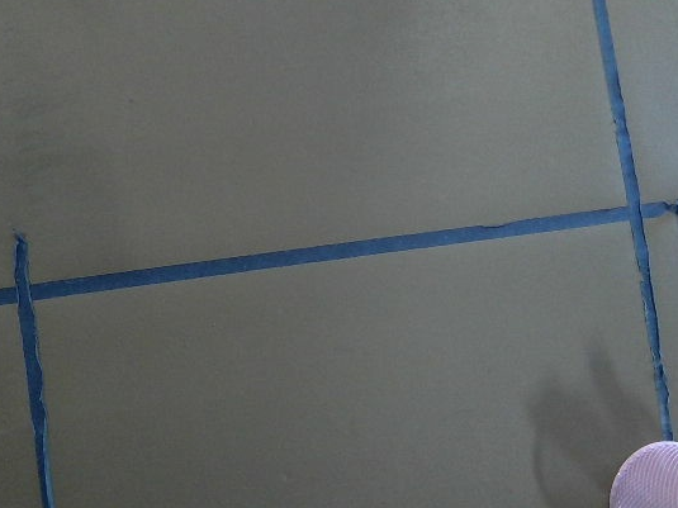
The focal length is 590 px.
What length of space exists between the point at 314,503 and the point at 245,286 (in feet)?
0.469

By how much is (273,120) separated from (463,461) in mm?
252

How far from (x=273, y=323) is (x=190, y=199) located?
0.094 m

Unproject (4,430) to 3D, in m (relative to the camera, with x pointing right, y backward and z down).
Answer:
(-0.200, -0.345, 0.105)

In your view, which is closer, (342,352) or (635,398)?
(342,352)

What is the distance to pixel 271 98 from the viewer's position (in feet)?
1.252

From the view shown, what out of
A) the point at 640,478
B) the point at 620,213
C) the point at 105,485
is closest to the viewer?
the point at 105,485

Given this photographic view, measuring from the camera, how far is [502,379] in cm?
38.8

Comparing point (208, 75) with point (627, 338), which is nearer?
point (208, 75)

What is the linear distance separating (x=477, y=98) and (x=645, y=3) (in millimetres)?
144

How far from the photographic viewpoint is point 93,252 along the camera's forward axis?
0.360 metres

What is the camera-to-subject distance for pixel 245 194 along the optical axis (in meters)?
0.375

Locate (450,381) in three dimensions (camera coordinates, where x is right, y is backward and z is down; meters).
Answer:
(0.073, -0.383, 0.083)

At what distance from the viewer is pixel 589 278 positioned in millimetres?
402

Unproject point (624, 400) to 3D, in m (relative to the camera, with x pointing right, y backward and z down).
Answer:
(0.192, -0.398, 0.099)

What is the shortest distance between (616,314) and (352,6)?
0.272 m

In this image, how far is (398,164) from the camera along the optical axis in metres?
0.390

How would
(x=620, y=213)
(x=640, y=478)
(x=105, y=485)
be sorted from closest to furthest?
(x=105, y=485)
(x=640, y=478)
(x=620, y=213)

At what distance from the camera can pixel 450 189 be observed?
0.393m

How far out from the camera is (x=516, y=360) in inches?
15.37

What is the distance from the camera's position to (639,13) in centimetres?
42.1

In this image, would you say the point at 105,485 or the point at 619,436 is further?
the point at 619,436

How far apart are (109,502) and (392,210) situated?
0.252m
